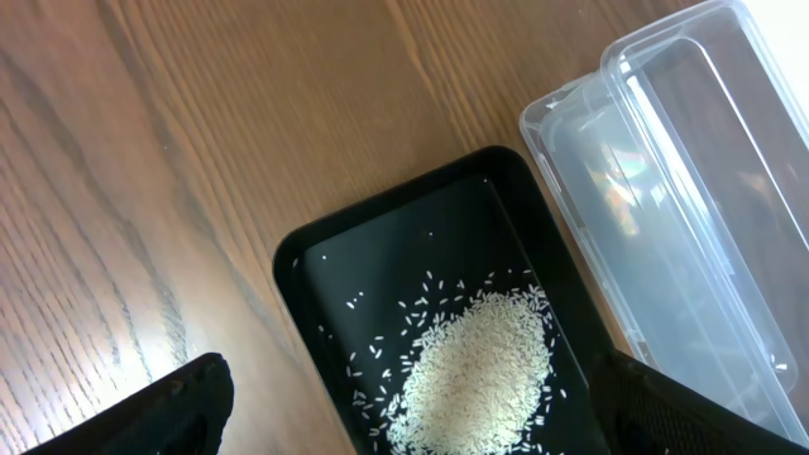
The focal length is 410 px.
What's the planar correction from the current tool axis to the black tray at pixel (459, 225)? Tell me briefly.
You'd move 0.039m right and 0.062m down.
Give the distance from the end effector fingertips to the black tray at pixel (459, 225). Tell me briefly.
It's 0.221m.
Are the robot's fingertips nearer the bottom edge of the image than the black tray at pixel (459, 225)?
Yes.
